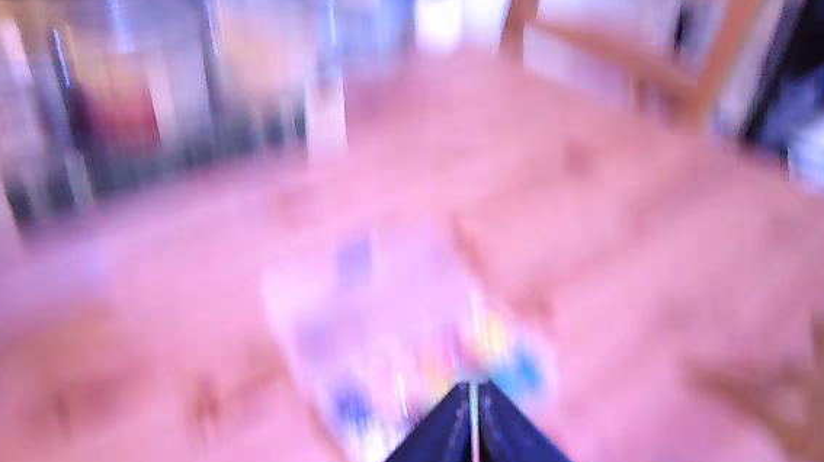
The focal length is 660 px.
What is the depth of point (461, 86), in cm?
73.5
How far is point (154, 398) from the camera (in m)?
0.359
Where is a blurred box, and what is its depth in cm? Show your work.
Location: (400, 340)
Edge pixels: (293, 376), (494, 300)
Size in the image = √((494 − 293)² + (376 − 300)²) = 215 px
Physical size ≈ 14.4 cm
Distance = focal length × physical size ÷ size in the image = 660 × 14.4 ÷ 215 = 44.2 cm
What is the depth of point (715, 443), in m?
0.374
